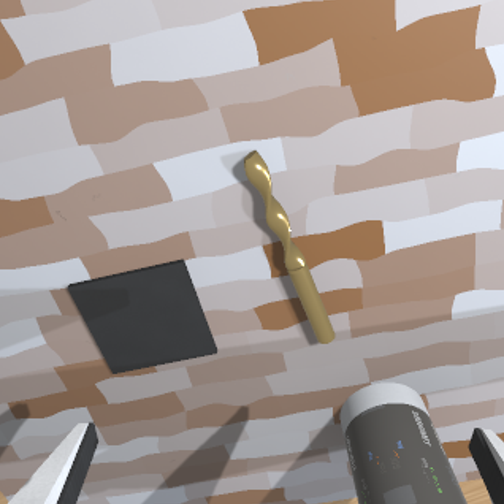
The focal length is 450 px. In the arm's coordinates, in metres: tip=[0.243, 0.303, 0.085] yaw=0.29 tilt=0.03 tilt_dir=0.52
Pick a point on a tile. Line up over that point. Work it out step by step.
Tile: pixel (145, 316)
Where the gripper would land: (267, 250)
Offset right in the image: about -0.063 m
Offset up in the image: about -0.036 m
Image right, in the arm's axes = (cos(yaw), sin(yaw)) = (cos(0.29), sin(0.29)) = (0.958, 0.286)
Image up, in the arm's axes = (-sin(yaw), cos(yaw)) = (-0.286, 0.958)
Move = offset right * image right + offset up * image up = -0.063 * (0.958, 0.286) + (-0.036) * (-0.286, 0.958) = (-0.050, -0.053) m
New position = tip + move = (0.243, 0.303) + (-0.050, -0.053) = (0.193, 0.250) m
Length of the move = sqrt((-0.050)^2 + (-0.053)^2) = 0.073 m
Lined up before the move (within 0.02 m)? 0.073 >= 0.02, so no
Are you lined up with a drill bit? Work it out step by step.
Drill bit: pixel (292, 252)
Where the gripper would land: (267, 250)
Offset right in the image: about 0.011 m
Offset up in the image: about 0.004 m
Image right, in the arm's axes = (cos(yaw), sin(yaw)) = (cos(0.29), sin(0.29)) = (0.958, 0.286)
Image up, in the arm's axes = (-sin(yaw), cos(yaw)) = (-0.286, 0.958)
Move = offset right * image right + offset up * image up = 0.011 * (0.958, 0.286) + 0.004 * (-0.286, 0.958) = (0.009, 0.007) m
New position = tip + move = (0.243, 0.303) + (0.009, 0.007) = (0.252, 0.310) m
Length of the move = sqrt(0.009^2 + 0.007^2) = 0.011 m
Lined up (within 0.02 m)? 0.011 < 0.02, so yes
